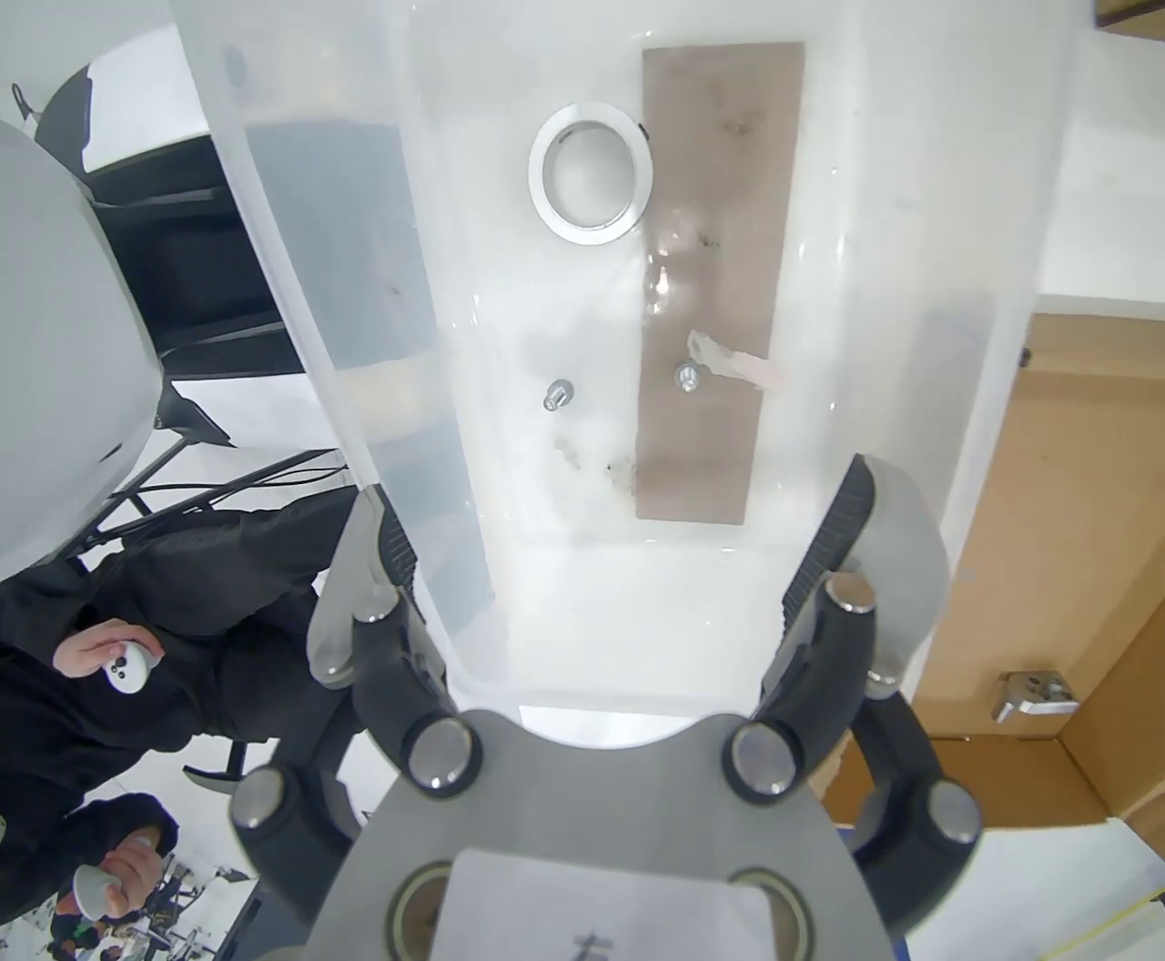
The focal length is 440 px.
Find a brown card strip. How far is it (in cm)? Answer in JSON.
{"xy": [722, 111], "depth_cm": 16.5}
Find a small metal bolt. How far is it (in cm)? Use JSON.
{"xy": [560, 391], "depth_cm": 22.2}
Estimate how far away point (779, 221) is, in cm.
18.2
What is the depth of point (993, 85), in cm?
14.7
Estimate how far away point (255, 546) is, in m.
0.66
